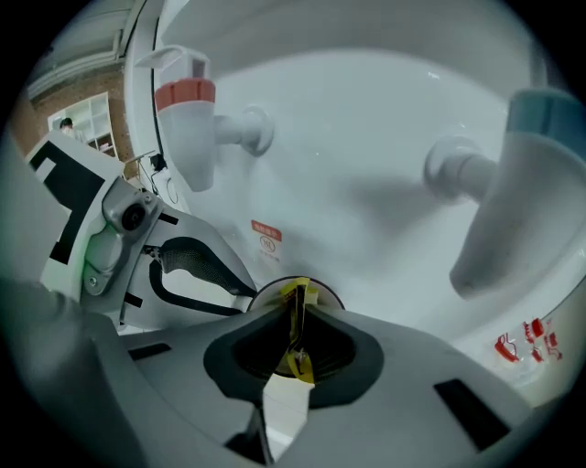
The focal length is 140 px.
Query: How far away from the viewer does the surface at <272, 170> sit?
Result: 3.8 inches
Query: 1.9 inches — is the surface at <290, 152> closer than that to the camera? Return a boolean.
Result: false
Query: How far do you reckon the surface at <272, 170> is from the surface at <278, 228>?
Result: 2.1 inches
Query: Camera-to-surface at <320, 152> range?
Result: 2.9 inches
